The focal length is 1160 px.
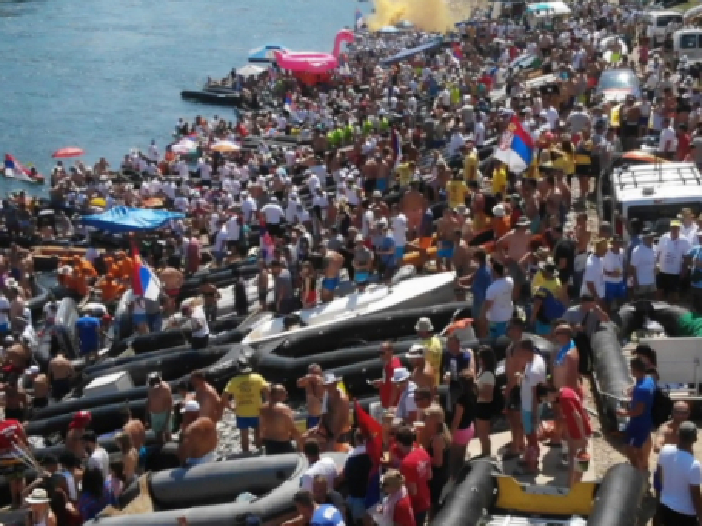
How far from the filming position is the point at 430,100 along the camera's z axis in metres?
36.8

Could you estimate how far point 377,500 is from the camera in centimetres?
998

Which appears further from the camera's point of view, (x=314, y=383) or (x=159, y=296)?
(x=159, y=296)

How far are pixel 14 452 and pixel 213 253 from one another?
10.8 m

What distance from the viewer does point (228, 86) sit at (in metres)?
50.0

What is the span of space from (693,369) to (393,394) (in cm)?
318

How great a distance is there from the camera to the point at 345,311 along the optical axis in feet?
54.7

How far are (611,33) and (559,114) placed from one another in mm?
15210

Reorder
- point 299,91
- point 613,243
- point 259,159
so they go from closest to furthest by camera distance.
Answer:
point 613,243 < point 259,159 < point 299,91

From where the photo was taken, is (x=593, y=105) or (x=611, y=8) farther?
(x=611, y=8)

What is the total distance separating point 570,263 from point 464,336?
238 cm

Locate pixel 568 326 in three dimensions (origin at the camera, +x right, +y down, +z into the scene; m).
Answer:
(2.08, 0.61, 11.07)

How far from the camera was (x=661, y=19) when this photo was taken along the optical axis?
37.9 m

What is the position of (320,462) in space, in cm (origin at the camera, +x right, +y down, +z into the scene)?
(-26, 176, 1023)

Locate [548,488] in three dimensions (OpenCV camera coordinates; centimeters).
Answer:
(176, 200, 1027)

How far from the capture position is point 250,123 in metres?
40.3

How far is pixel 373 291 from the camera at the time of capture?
670 inches

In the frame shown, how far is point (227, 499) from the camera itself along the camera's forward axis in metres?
11.7

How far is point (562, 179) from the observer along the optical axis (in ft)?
59.7

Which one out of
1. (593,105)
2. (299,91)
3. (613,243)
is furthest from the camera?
(299,91)

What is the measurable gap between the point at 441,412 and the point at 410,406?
34.1 inches

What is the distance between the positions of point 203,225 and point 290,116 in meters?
15.3

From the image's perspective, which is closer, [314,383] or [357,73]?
[314,383]
